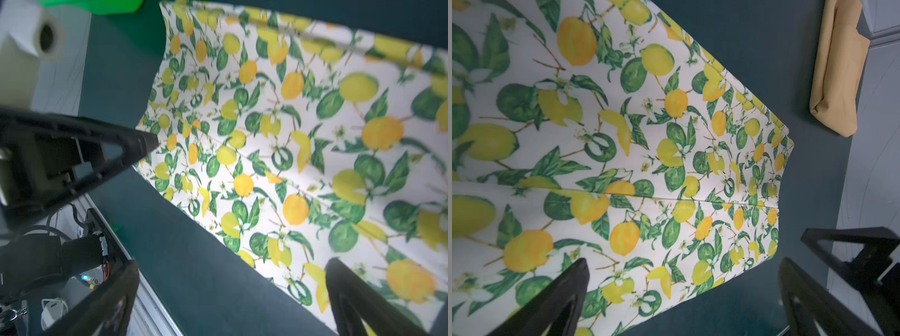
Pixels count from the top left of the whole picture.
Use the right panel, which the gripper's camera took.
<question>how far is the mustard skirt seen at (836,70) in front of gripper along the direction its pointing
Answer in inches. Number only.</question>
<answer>11.3</answer>
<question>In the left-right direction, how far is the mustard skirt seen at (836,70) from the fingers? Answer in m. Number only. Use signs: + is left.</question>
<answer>-0.260</answer>
